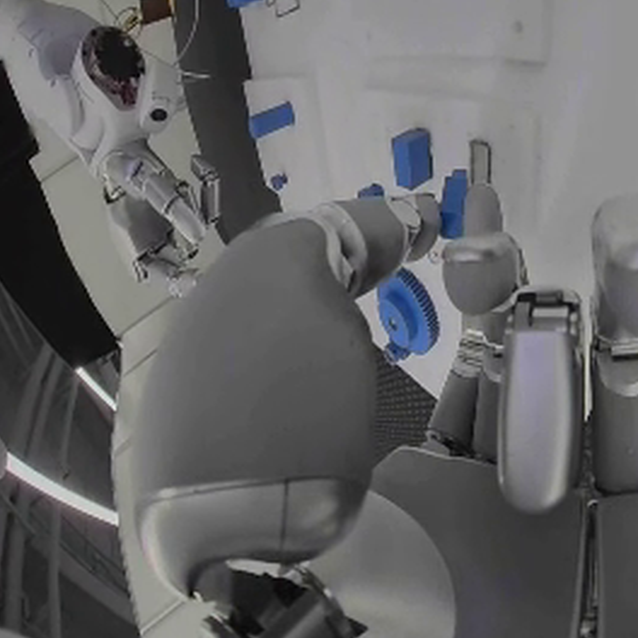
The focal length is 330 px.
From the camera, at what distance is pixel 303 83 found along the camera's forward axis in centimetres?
24.7

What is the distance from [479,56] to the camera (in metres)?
0.111

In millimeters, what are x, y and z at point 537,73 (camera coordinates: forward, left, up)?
(93, -81, 77)

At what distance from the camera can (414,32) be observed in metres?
0.135

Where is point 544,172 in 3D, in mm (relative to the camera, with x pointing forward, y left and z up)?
(109, -92, 48)

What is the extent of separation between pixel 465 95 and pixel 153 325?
2420 millimetres

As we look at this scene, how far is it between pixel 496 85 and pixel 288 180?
256 millimetres

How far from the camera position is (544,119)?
0.099 m

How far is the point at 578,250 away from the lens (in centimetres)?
11.0

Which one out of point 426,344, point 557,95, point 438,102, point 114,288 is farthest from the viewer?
point 114,288

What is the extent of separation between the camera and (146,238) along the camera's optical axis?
306mm

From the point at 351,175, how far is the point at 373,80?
68mm

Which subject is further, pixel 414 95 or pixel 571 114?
pixel 414 95

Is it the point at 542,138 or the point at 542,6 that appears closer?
the point at 542,6

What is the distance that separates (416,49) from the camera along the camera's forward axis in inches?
5.44

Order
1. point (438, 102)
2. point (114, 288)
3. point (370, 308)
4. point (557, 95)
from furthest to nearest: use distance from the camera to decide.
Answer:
point (114, 288)
point (370, 308)
point (438, 102)
point (557, 95)

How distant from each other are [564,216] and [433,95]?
0.263ft

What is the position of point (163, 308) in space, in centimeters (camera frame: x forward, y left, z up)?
(219.9, 107.6, 3.7)

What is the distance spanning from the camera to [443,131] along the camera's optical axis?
14.2cm

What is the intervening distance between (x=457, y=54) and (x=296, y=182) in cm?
22.5

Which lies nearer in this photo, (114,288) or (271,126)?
(271,126)

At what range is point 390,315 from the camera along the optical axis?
24.2 centimetres

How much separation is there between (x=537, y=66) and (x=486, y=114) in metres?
0.030
